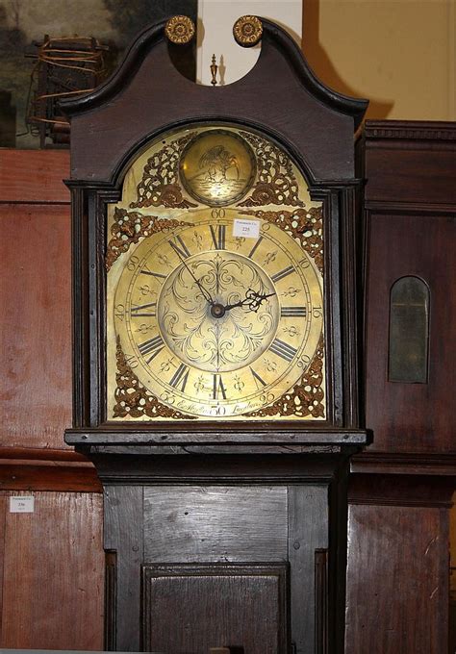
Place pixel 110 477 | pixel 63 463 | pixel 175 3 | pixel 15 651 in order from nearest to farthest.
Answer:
1. pixel 15 651
2. pixel 110 477
3. pixel 63 463
4. pixel 175 3

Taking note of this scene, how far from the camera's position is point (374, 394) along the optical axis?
312 cm

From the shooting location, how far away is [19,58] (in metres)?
4.57

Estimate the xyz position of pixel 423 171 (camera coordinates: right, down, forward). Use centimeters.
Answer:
(55, -44, 317)

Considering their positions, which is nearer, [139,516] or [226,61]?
[139,516]

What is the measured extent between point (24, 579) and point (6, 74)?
217cm

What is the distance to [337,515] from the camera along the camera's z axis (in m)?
2.93

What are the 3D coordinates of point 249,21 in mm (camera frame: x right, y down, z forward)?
(55, -776, 2850)

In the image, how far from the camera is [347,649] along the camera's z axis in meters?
3.14

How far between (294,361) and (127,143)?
70cm

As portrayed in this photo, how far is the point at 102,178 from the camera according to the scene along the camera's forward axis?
2.86m

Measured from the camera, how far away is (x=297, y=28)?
12.5 feet

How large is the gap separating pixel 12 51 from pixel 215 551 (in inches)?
101

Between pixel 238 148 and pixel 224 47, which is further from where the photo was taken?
pixel 224 47

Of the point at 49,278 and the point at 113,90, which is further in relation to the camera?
the point at 49,278

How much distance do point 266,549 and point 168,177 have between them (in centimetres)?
98

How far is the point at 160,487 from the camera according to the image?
2861mm

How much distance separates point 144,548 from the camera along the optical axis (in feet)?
9.32

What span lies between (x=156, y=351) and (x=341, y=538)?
73 cm

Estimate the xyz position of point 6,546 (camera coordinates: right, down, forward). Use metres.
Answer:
(-0.67, 0.67, 3.40)

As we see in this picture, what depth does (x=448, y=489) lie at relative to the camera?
3164 millimetres

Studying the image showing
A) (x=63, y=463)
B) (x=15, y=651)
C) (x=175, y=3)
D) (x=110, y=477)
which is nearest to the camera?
(x=15, y=651)

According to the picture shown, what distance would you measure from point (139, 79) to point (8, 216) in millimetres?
757
